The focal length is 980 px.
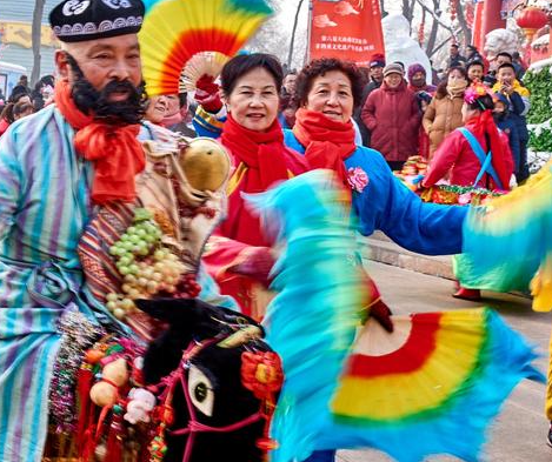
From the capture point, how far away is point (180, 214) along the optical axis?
8.58ft

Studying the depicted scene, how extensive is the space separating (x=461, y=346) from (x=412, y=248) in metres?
0.70

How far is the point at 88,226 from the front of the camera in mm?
2441

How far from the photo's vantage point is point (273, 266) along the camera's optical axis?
237cm

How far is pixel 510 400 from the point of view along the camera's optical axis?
18.5 ft

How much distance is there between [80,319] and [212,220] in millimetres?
478

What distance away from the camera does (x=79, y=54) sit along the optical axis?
2.50m

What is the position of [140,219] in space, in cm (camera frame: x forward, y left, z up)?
(246, 34, 3)

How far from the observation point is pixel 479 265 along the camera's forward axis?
2749 mm

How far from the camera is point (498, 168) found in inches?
323

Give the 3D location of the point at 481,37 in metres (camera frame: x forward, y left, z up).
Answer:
(24.77, -5.17, 4.87)

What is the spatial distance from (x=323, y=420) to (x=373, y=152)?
1897 millimetres

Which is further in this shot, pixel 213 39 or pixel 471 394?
pixel 213 39

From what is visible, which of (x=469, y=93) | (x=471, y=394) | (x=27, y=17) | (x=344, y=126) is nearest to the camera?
(x=471, y=394)

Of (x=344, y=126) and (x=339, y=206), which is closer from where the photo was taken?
(x=339, y=206)

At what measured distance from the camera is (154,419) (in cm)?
212

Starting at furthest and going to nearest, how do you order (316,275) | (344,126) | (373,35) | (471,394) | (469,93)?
(373,35), (469,93), (344,126), (471,394), (316,275)

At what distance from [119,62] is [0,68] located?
30089mm

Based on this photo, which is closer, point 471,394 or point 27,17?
point 471,394

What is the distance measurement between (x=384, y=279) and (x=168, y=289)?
23.4ft

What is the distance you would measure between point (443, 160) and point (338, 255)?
605 cm

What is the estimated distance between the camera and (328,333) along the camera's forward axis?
2.20 metres

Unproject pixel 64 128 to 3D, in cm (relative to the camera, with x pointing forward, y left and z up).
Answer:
(250, 54, 26)
